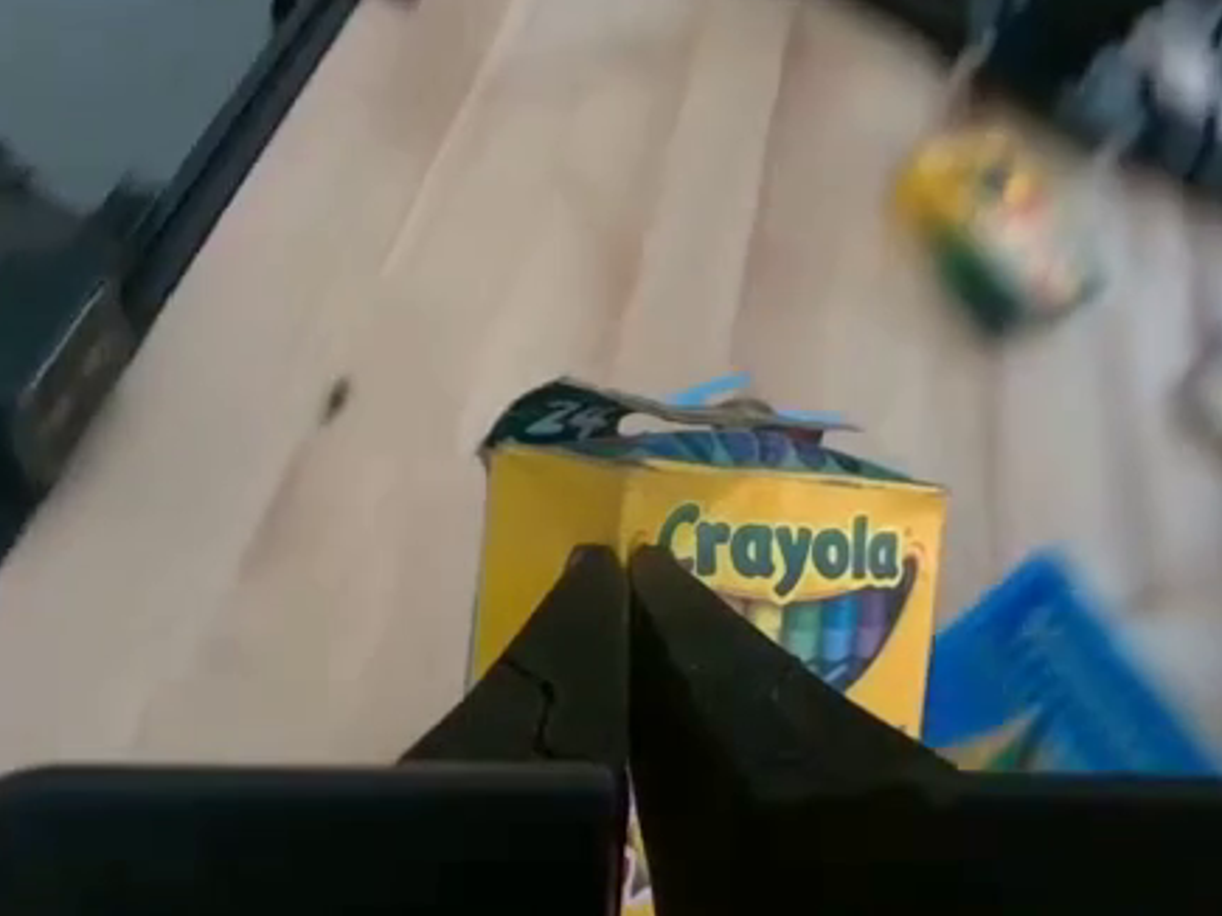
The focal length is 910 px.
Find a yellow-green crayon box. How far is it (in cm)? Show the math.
Pixel: (799, 529)
Edge pixels: (487, 525), (936, 582)
Apparent span = sqrt((936 - 487)**2 + (582 - 525)**2) = 453 px
Actual span ~ 6.4 cm
Depth = focal length * actual span / apparent span = 910 * 6.4 / 453 = 12.9 cm
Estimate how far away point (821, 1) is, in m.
0.52
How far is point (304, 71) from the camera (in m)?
0.36
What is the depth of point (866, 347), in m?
0.40
